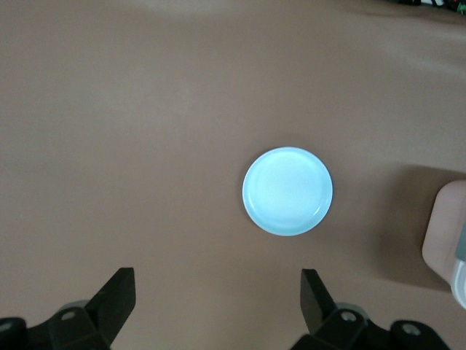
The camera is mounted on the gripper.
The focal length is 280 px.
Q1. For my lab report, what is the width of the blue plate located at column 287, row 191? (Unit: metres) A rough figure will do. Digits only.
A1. 0.19

